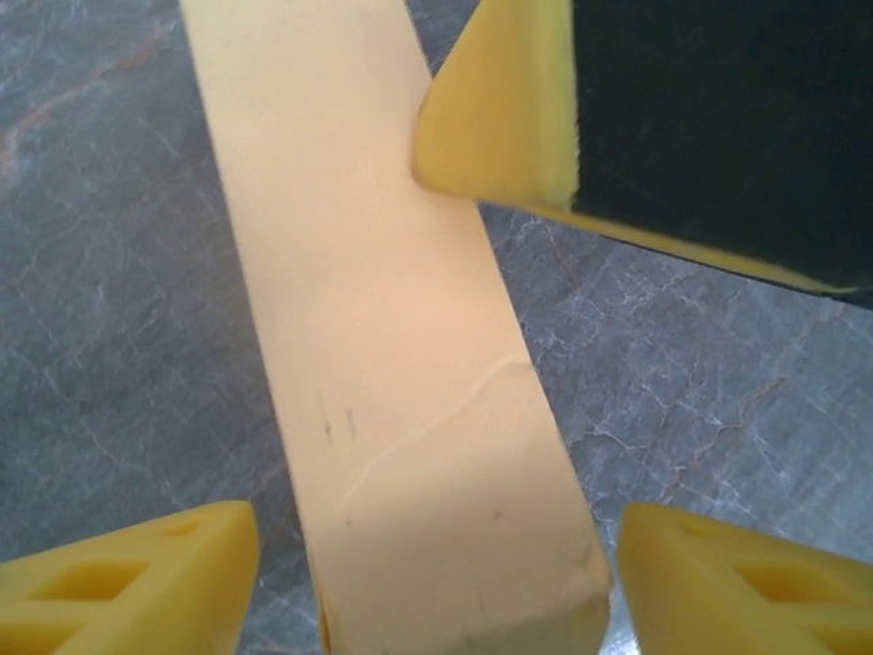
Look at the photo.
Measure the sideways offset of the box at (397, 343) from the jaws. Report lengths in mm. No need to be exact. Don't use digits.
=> Left seven millimetres
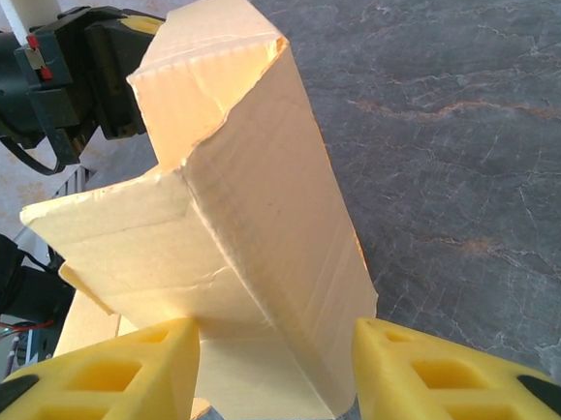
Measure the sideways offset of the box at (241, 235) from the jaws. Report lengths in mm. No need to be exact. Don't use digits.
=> Left seven millimetres
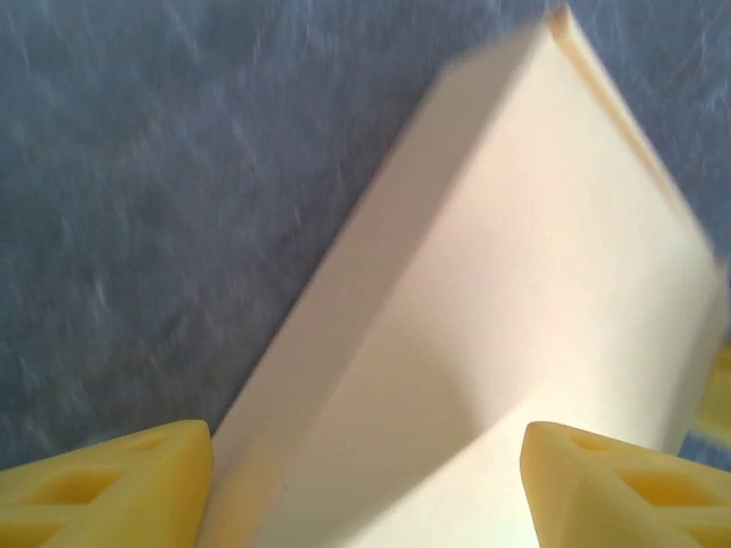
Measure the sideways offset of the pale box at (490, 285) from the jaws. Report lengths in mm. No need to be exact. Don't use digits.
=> Right twenty-seven millimetres
